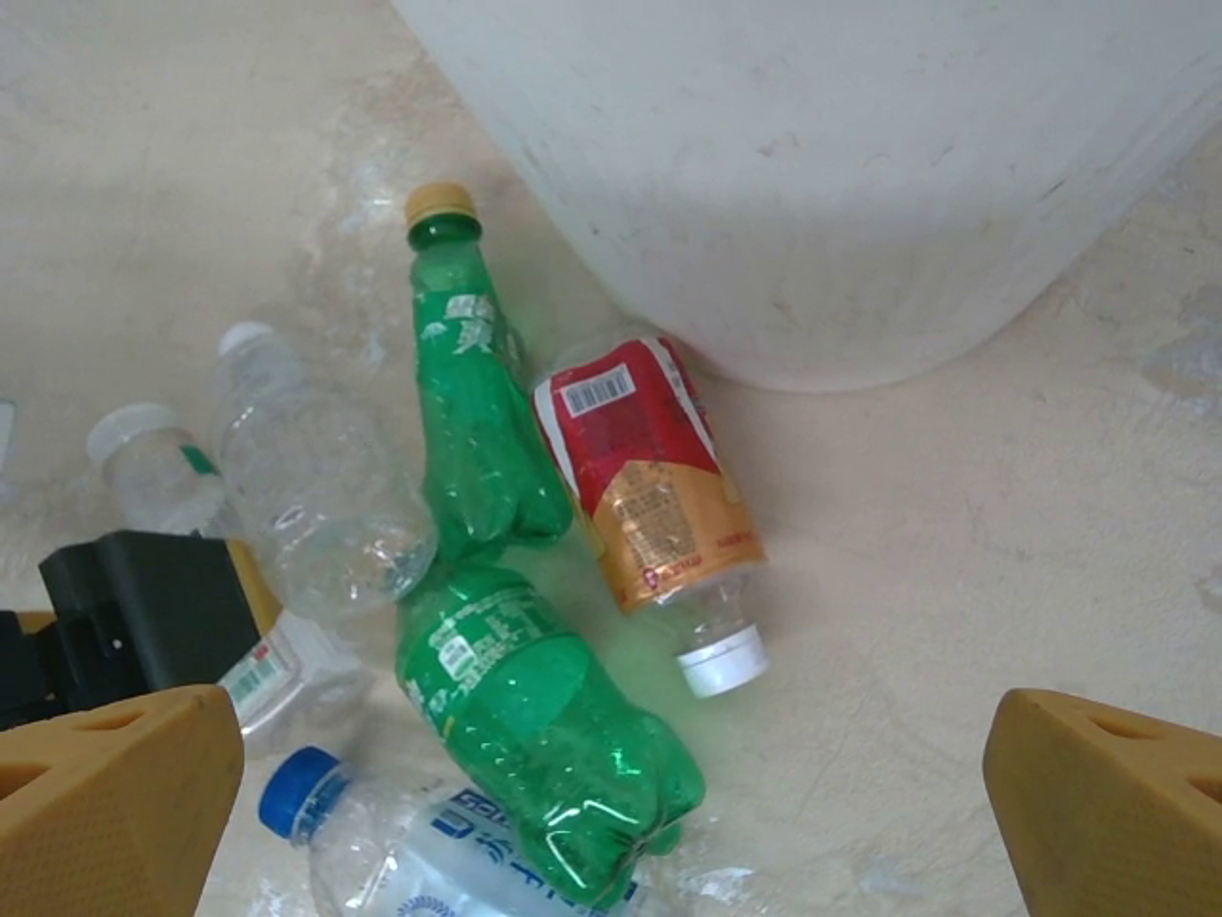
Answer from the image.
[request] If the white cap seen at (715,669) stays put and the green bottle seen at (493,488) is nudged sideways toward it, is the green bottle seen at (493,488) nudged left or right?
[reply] right
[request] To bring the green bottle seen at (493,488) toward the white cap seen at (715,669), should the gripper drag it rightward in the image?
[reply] yes
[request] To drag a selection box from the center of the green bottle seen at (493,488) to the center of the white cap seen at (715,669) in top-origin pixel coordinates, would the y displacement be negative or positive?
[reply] positive
